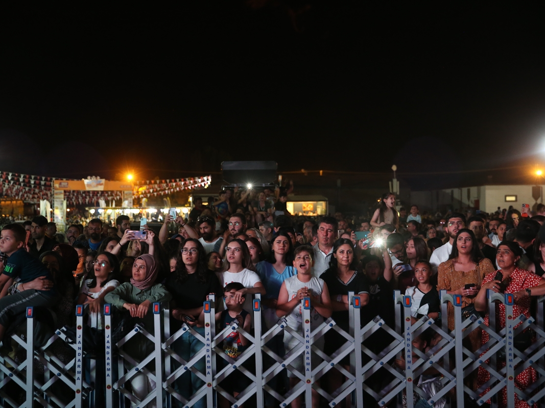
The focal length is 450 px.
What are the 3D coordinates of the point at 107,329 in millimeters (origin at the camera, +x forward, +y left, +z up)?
(3764, 1406, -1066)

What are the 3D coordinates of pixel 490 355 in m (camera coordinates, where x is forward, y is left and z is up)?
(3.91, -1.89, -1.32)

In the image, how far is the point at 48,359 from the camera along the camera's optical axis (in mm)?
3898

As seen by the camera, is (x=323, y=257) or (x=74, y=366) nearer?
(x=74, y=366)

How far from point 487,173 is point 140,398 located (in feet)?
136

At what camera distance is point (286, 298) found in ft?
14.3

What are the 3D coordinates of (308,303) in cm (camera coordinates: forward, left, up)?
(380, -31, -85)

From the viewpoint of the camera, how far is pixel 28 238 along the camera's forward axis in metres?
7.00

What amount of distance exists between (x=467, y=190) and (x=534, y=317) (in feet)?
120

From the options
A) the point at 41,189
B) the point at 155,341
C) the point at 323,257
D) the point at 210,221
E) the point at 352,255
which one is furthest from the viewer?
the point at 41,189

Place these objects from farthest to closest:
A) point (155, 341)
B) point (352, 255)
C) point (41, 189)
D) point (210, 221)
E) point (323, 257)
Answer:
1. point (41, 189)
2. point (210, 221)
3. point (323, 257)
4. point (352, 255)
5. point (155, 341)

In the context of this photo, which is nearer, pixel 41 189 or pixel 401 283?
pixel 401 283

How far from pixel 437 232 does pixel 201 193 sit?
96.1 ft

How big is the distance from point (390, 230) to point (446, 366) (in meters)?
2.62

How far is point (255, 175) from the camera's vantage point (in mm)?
11236

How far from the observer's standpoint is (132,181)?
1107 inches

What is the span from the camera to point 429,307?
4.56 metres

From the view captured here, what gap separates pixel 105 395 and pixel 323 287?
2.21 metres

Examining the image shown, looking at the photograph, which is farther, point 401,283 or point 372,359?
point 401,283

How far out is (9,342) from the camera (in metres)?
4.07

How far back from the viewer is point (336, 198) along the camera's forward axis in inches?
1669

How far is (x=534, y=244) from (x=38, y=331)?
513 centimetres

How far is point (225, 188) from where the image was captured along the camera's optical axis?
10494mm
